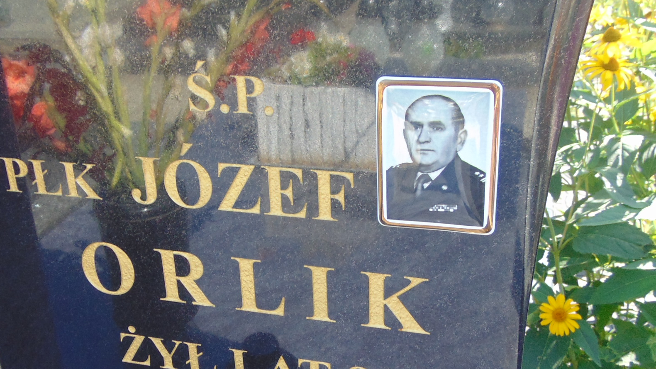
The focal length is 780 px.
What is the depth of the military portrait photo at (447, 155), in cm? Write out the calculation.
Opposite edges: (439, 78), (439, 229)
Physical span: about 11.3 cm
Span in the image = 229 - 78 = 151 px
Distance from the camera = focal length * physical span / span in the image = 780 * 11.3 / 151 = 58.4 cm
